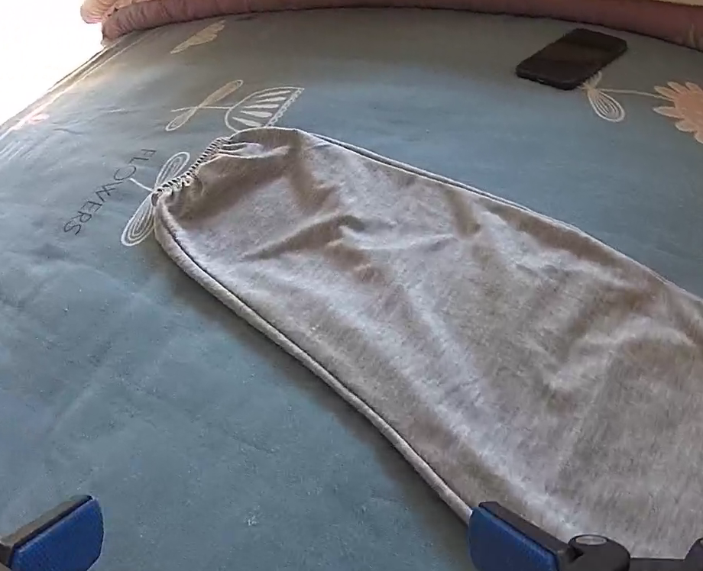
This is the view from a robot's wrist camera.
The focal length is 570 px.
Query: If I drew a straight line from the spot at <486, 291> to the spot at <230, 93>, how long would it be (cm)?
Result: roughly 45.5 cm
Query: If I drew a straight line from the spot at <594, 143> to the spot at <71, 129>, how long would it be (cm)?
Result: roughly 67.8 cm
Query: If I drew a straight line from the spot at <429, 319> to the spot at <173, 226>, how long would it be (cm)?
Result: roughly 24.6 cm
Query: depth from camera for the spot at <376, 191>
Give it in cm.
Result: roughly 47.1 cm
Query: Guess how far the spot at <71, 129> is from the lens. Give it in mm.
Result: roughly 738 mm
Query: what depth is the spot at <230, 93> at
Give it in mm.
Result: roughly 676 mm
